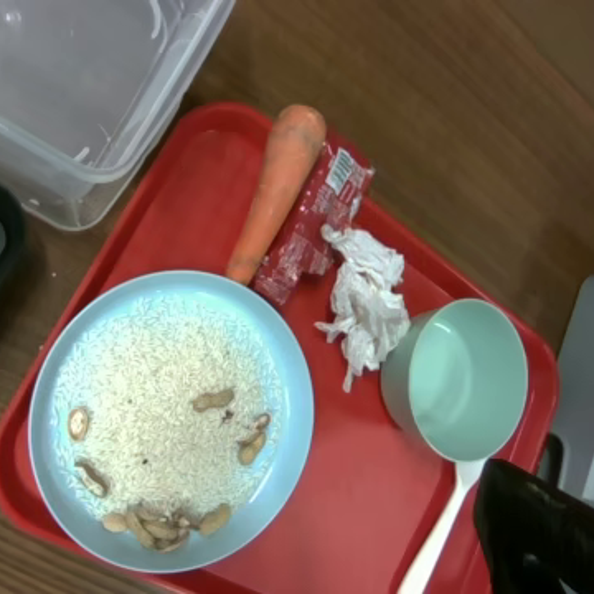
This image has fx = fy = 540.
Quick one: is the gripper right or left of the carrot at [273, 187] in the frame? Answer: left
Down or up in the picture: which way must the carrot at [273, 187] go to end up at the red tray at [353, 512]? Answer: down
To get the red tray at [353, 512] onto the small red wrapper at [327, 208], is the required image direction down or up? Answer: up
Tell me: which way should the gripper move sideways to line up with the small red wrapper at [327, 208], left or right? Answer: right
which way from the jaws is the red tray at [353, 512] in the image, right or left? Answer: right
